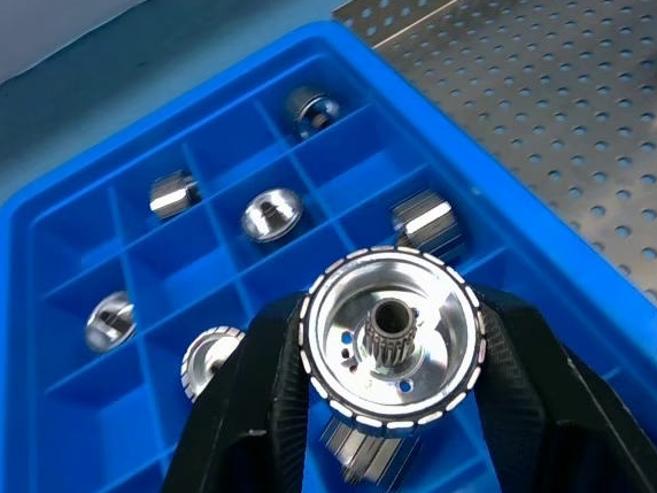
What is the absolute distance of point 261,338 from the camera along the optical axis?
0.265 ft

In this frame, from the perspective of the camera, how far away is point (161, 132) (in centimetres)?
25.9

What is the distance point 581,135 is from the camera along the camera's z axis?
0.805ft

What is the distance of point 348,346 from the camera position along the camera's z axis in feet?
0.30

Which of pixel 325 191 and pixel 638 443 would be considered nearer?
pixel 638 443

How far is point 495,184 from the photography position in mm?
178

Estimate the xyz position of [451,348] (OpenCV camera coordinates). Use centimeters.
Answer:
(2.4, 2.0, 8.6)

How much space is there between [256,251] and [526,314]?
179mm

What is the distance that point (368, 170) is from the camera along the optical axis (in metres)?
0.27

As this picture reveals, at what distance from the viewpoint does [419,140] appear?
21.4 centimetres

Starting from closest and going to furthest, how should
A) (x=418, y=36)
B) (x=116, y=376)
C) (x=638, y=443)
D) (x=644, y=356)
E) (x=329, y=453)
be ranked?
(x=638, y=443)
(x=644, y=356)
(x=329, y=453)
(x=116, y=376)
(x=418, y=36)

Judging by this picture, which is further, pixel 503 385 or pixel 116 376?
pixel 116 376

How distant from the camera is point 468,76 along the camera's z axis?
0.971ft

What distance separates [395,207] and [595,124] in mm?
132

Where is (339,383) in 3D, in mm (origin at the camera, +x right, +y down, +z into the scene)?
(2, 25, 84)

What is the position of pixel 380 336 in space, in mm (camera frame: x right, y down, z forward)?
(9, 16, 82)

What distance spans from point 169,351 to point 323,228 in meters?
0.09

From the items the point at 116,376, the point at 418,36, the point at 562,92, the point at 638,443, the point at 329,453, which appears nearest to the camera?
the point at 638,443

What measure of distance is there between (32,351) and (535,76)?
318 millimetres

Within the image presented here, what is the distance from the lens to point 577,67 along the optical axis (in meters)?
0.27

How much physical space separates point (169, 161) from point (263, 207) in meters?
0.07

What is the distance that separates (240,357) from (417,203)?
0.485ft

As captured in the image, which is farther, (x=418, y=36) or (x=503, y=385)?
(x=418, y=36)
